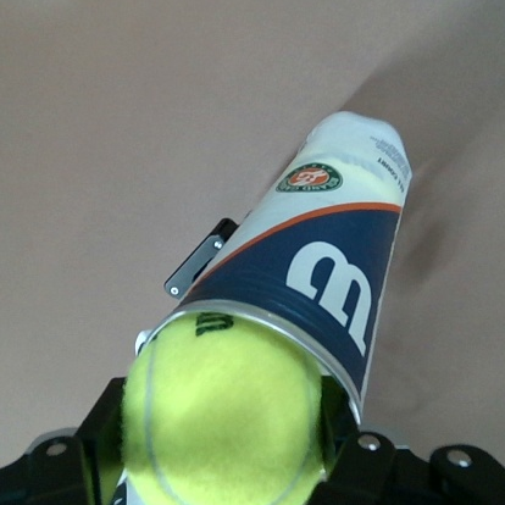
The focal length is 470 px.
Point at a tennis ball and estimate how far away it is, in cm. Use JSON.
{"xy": [222, 395], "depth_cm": 12.4}
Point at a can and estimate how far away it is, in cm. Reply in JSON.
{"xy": [300, 270], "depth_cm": 15.5}
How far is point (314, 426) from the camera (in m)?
0.13
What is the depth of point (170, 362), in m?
0.13
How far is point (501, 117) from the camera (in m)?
0.30
